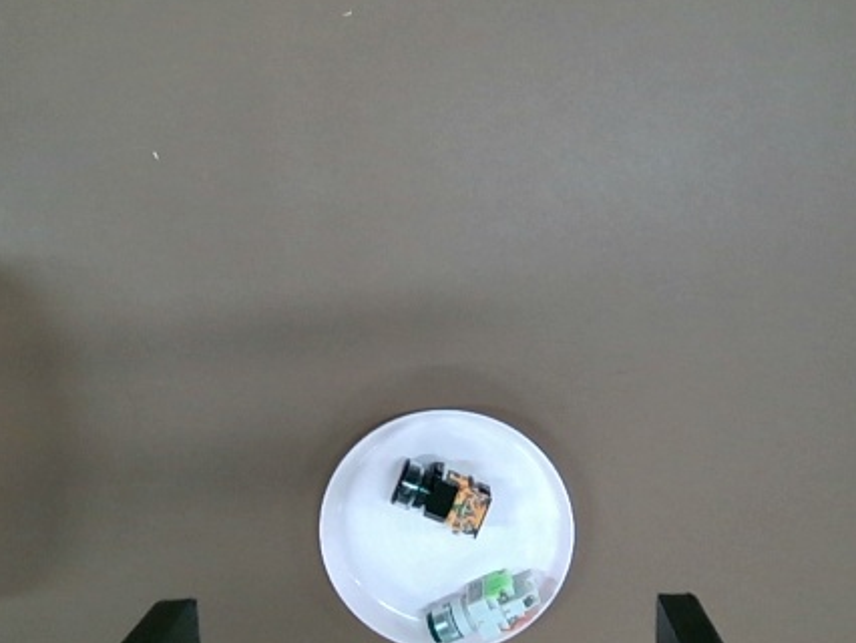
The gripper's remaining advance to be level with the white plate located at column 390, row 561 is 40.1 centimetres.
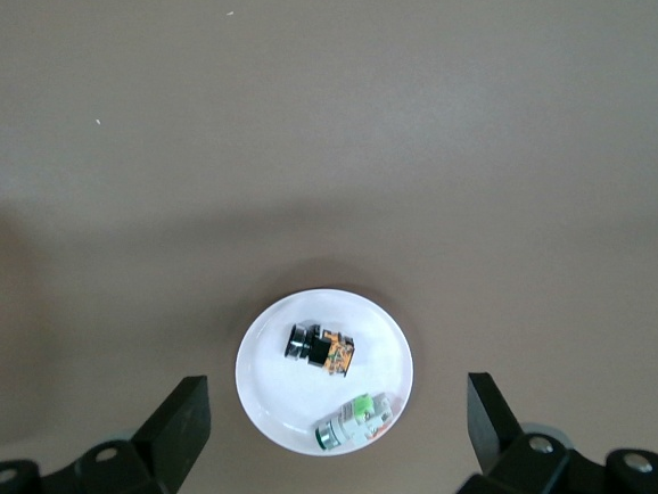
The gripper's remaining advance to be level with the white plate located at column 287, row 394 is 29.5 centimetres.
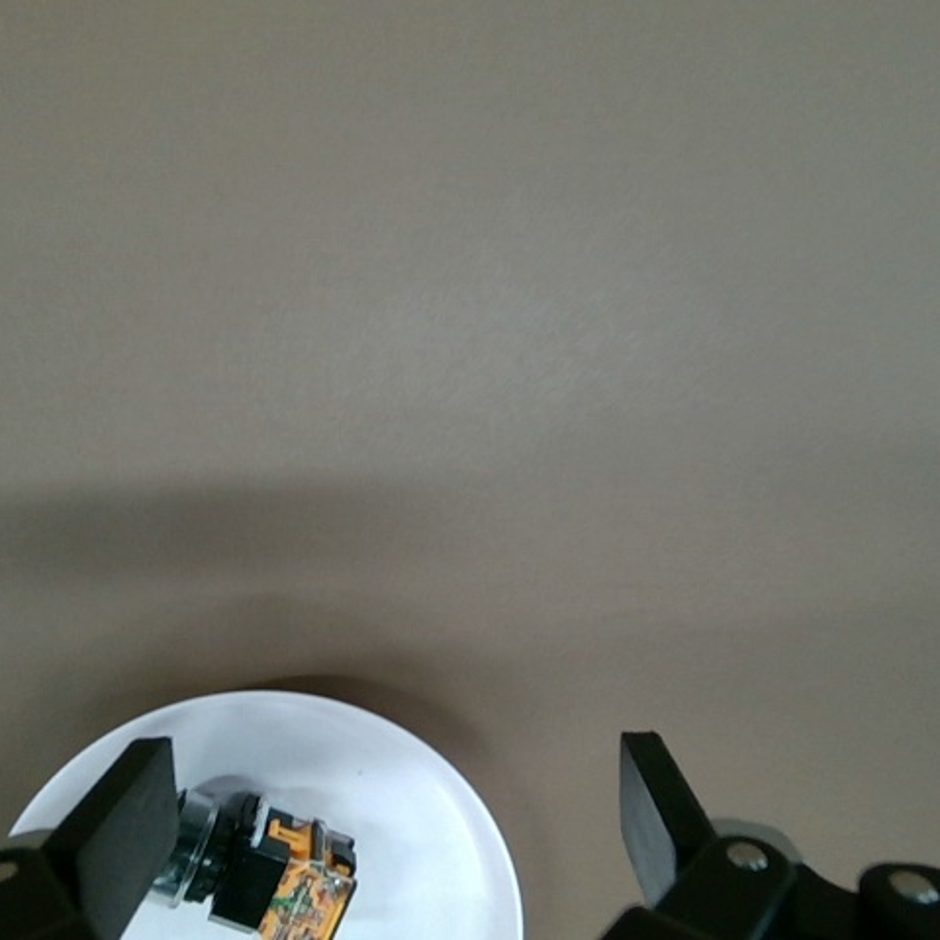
The gripper's remaining advance to be level with the white plate located at column 435, row 876 is 10.4 centimetres.
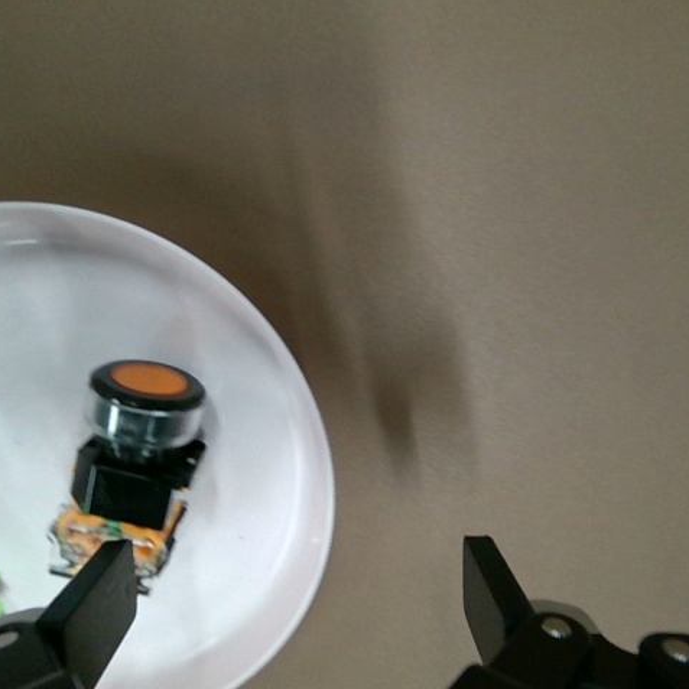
The gripper's remaining advance to be level with the white plate located at column 3, row 299 is 2.8 centimetres.
